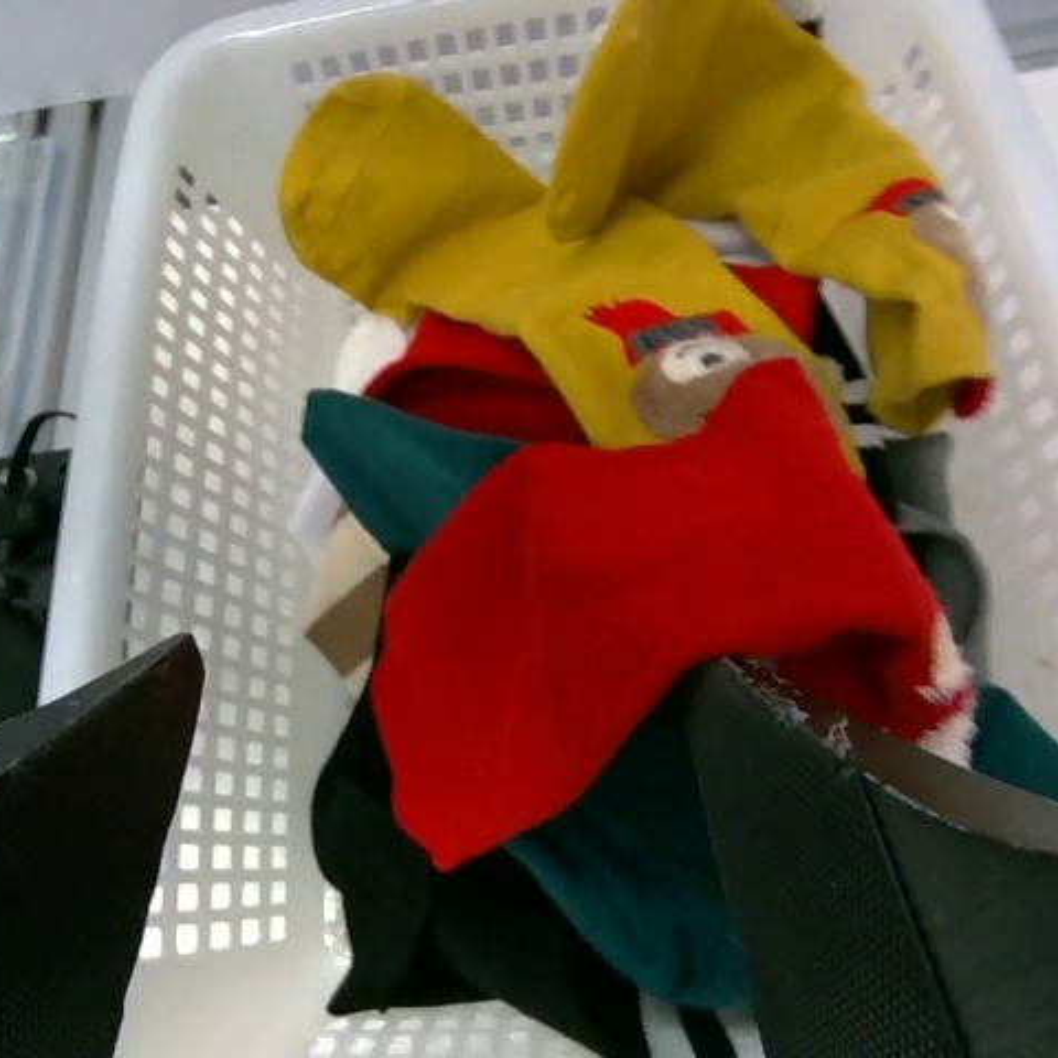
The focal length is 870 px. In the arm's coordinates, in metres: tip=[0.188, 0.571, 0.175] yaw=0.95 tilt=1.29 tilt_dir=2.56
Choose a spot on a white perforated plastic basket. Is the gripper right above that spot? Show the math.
White perforated plastic basket: pixel (212, 336)
Spot straight below the gripper: (505, 782)
Error right in the image ≈ -0.092 m
Error up in the image ≈ 0.139 m
Image right, in the arm's axes = (cos(yaw), sin(yaw)) = (cos(0.95), sin(0.95)) = (0.582, 0.813)
Image up, in the arm's axes = (-sin(yaw), cos(yaw)) = (-0.813, 0.582)
Move = error right · image right + error up · image up = -0.092 · (0.582, 0.813) + 0.139 · (-0.813, 0.582) = (-0.167, 0.006) m
Target = tip + move = (0.188, 0.571) + (-0.167, 0.006) = (0.021, 0.577) m
Distance to move = √((-0.167)² + 0.006²) = 0.167 m
Lined up (within 0.02 m)? 0.167 ≥ 0.02, so no
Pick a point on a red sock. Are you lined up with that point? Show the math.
Red sock: pixel (589, 571)
Spot straight below the gripper: (505, 782)
Error right in the image ≈ 0.026 m
Error up in the image ≈ 0.014 m
Image right, in the arm's axes = (cos(yaw), sin(yaw)) = (cos(0.95), sin(0.95)) = (0.582, 0.813)
Image up, in the arm's axes = (-sin(yaw), cos(yaw)) = (-0.813, 0.582)
Move = error right · image right + error up · image up = 0.026 · (0.582, 0.813) + 0.014 · (-0.813, 0.582) = (0.004, 0.029) m
Target = tip + move = (0.188, 0.571) + (0.004, 0.029) = (0.192, 0.600) m
Distance to move = √(0.004² + 0.029²) = 0.029 m
Lined up (within 0.02 m)? 0.029 ≥ 0.02, so no
